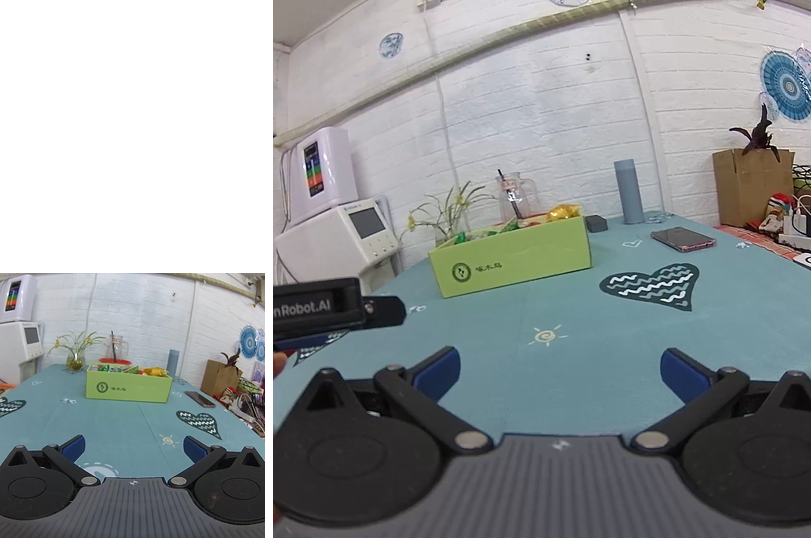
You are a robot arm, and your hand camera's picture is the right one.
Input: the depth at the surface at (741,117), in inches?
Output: Depth: 33.4 inches.
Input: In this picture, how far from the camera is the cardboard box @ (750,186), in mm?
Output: It's 776 millimeters away.
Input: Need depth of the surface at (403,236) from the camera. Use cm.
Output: 106.5 centimeters.
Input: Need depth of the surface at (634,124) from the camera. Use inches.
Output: Depth: 35.7 inches.
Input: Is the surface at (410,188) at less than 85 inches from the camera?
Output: Yes.
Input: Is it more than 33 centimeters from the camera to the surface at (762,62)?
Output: Yes.
